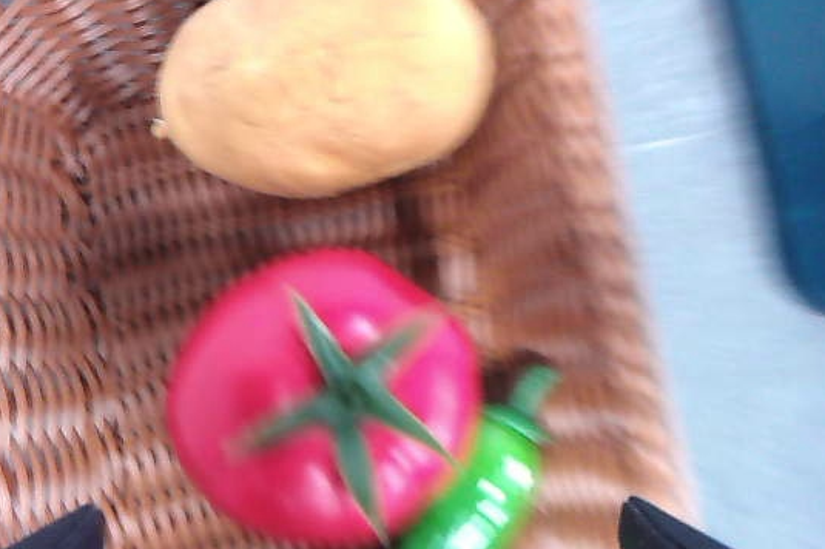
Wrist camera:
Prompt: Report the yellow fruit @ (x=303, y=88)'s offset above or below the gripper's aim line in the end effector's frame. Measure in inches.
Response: 2.8 in up

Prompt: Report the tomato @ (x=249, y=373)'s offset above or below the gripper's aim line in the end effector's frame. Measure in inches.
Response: 0.3 in up

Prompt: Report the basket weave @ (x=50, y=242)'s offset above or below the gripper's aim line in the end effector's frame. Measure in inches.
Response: 1.0 in up

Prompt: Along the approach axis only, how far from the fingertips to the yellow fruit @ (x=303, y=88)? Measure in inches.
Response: 3.3 in

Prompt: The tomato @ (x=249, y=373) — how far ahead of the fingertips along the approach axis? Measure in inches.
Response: 2.0 in

